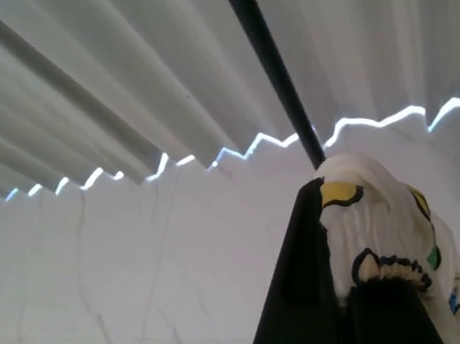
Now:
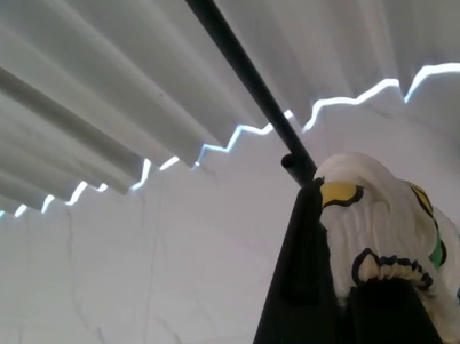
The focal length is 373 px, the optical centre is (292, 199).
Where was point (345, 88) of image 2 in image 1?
[370, 109]
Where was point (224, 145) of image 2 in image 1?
[243, 152]
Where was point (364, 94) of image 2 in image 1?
[388, 118]
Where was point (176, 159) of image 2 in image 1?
[192, 158]
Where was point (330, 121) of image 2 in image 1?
[351, 141]
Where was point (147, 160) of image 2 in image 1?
[165, 154]
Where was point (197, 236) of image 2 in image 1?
[207, 235]
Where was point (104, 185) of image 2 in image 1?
[120, 174]
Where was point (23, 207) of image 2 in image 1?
[38, 186]
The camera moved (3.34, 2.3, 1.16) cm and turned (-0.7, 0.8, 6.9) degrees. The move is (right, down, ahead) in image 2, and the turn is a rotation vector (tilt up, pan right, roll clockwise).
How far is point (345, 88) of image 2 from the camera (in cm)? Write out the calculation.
In image 1: (370, 109)
Lens distortion: small
Without the rotation = (370, 109) rotated by (0.7, -0.8, -6.9) degrees = (353, 96)
Disparity in x = 353 − 345 = 8 px, too small to triangulate
Depth by eye ≈ 139.9 cm
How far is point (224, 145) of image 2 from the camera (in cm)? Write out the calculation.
In image 1: (243, 152)
Lens distortion: small
Without the rotation = (243, 152) rotated by (0.7, -0.8, -6.9) degrees = (232, 154)
Disparity in y = 154 − 145 = 9 px, too small to triangulate
Depth by eye ≈ 155.0 cm
